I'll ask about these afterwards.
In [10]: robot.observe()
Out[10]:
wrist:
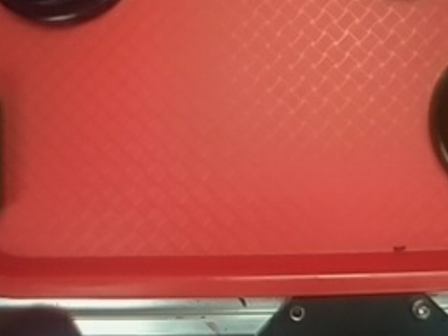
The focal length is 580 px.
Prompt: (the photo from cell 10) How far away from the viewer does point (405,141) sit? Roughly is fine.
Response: Roughly 284 millimetres

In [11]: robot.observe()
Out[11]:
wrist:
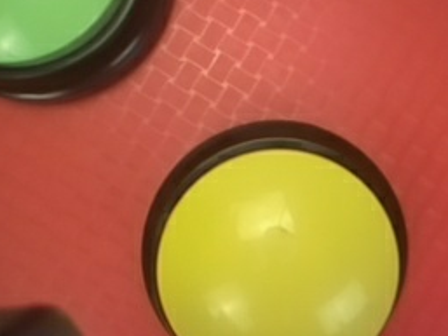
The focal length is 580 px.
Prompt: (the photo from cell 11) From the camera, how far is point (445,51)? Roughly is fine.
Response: Roughly 193 millimetres

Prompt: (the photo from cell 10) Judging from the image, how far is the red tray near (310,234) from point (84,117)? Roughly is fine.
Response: Roughly 130 millimetres

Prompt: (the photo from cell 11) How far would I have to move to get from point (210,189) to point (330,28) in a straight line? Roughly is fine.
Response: Roughly 74 millimetres

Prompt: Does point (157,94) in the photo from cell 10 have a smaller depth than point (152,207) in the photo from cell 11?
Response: No

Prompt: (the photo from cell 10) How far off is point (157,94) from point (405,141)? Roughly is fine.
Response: Roughly 129 millimetres

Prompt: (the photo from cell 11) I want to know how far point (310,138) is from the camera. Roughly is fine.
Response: Roughly 177 millimetres

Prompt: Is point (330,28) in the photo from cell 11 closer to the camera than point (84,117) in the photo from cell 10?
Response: Yes

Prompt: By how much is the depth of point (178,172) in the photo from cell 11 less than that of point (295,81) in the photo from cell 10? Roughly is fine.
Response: 106 millimetres

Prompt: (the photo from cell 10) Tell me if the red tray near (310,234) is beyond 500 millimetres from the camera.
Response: No

